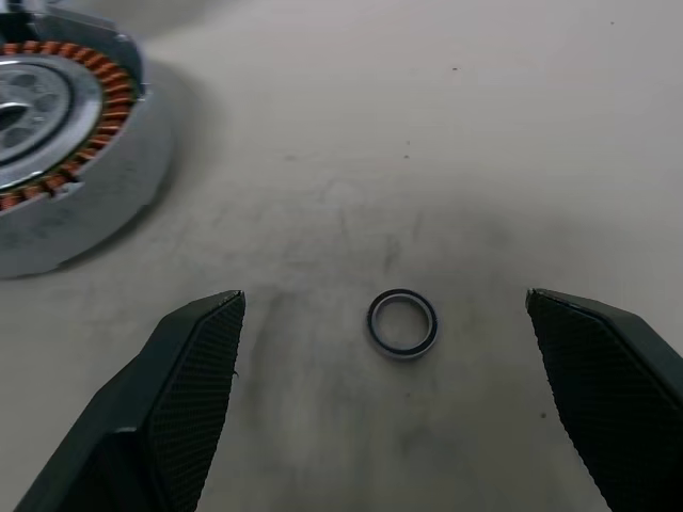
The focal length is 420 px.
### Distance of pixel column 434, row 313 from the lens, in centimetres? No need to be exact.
Approx. 11cm

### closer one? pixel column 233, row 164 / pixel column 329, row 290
Pixel column 329, row 290

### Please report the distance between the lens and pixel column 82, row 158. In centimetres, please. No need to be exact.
Approx. 12cm

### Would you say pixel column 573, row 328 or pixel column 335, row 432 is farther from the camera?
Pixel column 335, row 432

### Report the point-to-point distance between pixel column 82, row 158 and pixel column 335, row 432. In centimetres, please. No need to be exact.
Approx. 10cm

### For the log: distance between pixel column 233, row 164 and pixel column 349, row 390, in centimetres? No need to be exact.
Approx. 8cm

